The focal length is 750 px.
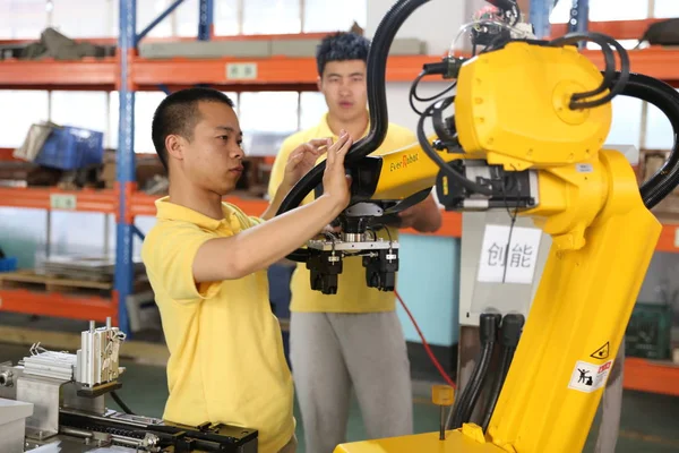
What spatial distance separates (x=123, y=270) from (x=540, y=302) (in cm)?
423

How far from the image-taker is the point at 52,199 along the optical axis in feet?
17.2

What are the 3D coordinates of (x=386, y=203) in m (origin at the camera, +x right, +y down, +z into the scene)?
(0.10, -0.05, 1.63)

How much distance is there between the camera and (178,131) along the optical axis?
1767 mm

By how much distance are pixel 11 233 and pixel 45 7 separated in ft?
8.26

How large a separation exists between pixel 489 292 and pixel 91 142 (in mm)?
4204

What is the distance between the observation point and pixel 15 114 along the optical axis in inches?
331

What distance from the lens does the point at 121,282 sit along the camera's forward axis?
205 inches

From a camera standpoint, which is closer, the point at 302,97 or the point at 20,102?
the point at 302,97

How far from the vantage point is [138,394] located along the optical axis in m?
4.50

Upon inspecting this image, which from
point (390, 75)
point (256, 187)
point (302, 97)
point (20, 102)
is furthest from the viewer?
point (20, 102)

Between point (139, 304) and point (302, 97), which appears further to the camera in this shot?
point (302, 97)

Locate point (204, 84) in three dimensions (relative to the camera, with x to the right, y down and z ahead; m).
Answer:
(-1.04, -1.09, 5.74)

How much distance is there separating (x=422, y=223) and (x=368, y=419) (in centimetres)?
70

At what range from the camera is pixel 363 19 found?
700 cm

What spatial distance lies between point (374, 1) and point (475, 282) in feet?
9.36

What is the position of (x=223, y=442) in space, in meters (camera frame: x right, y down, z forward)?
(-0.21, 0.40, 1.37)

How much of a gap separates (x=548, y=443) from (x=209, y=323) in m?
0.78

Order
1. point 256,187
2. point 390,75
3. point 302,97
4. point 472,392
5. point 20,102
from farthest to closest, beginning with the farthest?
point 20,102 > point 302,97 > point 256,187 > point 390,75 > point 472,392

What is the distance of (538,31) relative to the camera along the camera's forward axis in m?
3.34

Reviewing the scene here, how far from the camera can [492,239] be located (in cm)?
229

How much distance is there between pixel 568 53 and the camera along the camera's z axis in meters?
1.20

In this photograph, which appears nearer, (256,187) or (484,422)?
(484,422)
